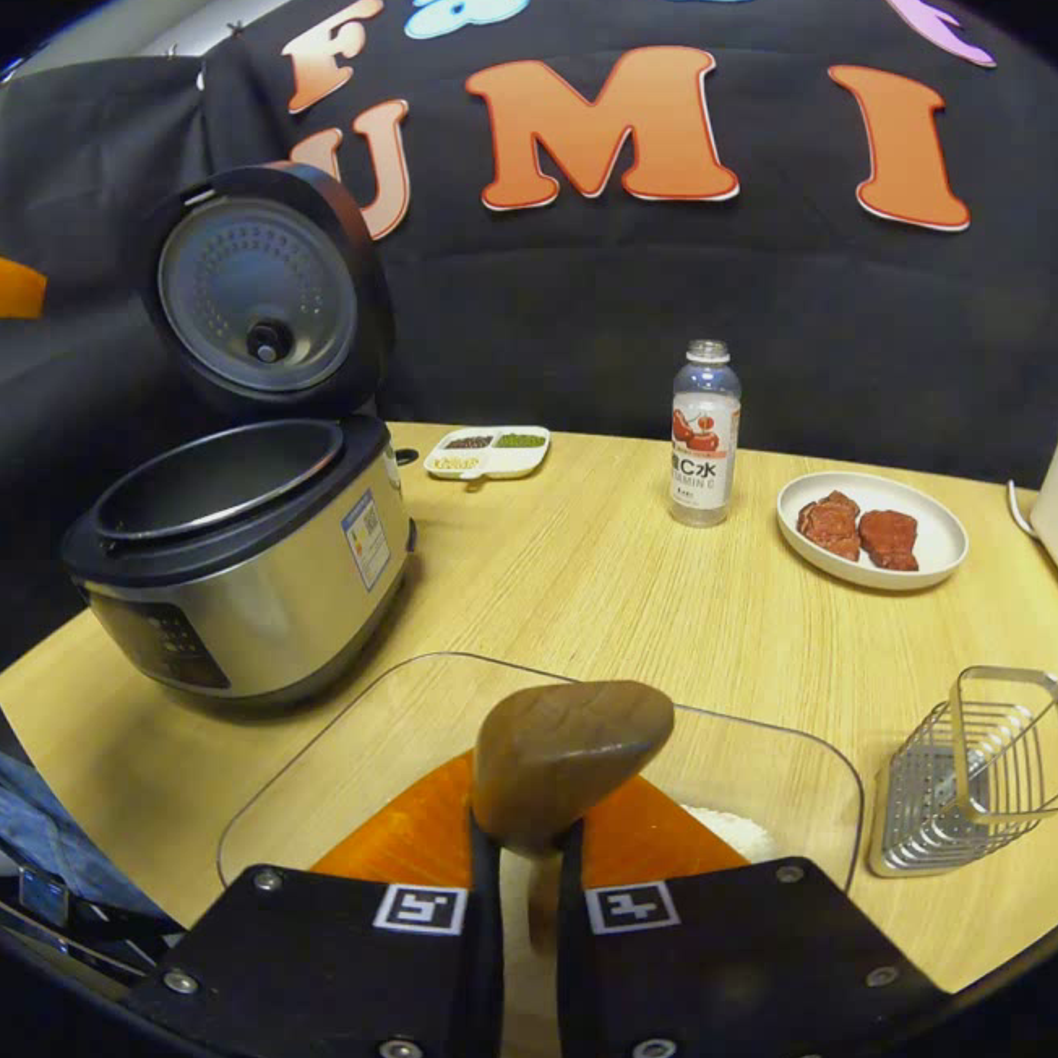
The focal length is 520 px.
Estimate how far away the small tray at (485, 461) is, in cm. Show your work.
Actual size ~ 16.4 cm
Edges: (426, 456), (548, 449)
Apparent size = sqrt((548 - 426)**2 + (456 - 449)**2) = 122 px
Depth = focal length * actual size / apparent size = 520 * 16.4 / 122 = 69.9 cm
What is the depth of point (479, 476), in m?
0.624
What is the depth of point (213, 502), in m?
0.386
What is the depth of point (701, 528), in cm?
49.3
